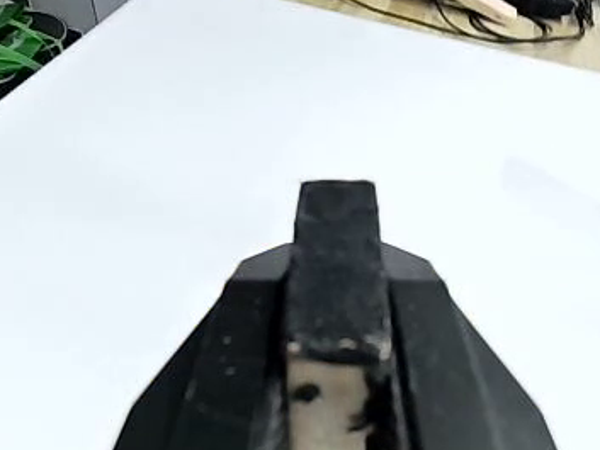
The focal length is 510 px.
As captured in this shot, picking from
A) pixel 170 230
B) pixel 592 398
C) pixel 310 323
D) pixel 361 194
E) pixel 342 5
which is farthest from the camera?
pixel 342 5

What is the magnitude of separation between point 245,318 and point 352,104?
318 millimetres

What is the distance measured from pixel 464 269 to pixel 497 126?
0.144 metres

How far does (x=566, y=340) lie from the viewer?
0.786ft

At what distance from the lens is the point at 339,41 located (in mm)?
433

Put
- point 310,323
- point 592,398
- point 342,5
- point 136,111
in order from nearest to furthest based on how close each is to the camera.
point 310,323 < point 592,398 < point 136,111 < point 342,5

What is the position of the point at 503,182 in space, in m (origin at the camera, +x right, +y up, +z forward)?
(0.130, 0.027, 0.320)

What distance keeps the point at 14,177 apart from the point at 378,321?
0.949 ft

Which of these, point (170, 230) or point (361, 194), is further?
point (170, 230)

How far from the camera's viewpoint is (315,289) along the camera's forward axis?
6.8cm

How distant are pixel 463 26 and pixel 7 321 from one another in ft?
1.446

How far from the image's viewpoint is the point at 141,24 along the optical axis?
0.428 meters

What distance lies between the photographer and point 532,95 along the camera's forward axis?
15.52 inches

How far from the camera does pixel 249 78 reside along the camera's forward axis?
38.6 centimetres

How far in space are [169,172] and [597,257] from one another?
250mm

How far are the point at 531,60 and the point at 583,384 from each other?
1.008ft

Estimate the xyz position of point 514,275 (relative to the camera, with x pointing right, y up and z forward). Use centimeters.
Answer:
(11.4, -2.7, 26.6)

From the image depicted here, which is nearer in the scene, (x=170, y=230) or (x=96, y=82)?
(x=170, y=230)

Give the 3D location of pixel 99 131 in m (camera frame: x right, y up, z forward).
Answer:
(-0.123, 0.057, 0.331)

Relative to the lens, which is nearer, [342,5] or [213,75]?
[213,75]

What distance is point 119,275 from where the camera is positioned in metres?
0.255

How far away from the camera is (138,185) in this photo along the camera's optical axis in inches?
11.78

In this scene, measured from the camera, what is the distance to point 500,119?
36.8 cm
